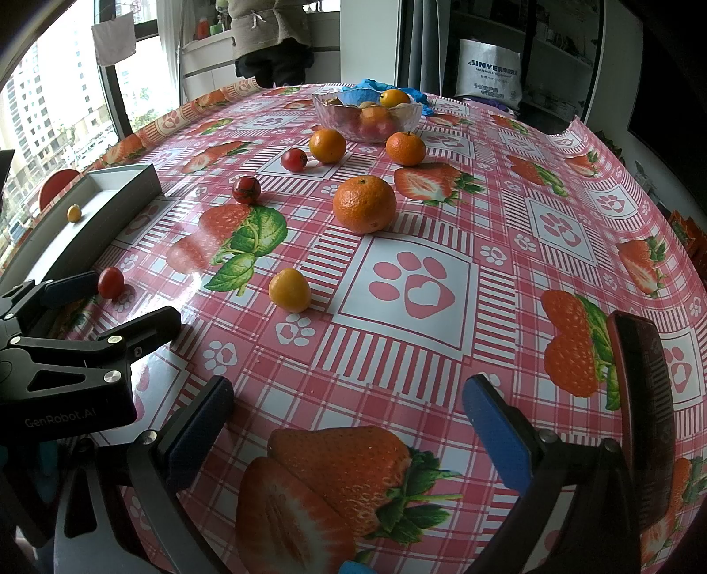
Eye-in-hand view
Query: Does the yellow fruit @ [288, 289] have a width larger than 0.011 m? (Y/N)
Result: Y
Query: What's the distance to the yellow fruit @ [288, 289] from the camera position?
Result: 12.7 cm
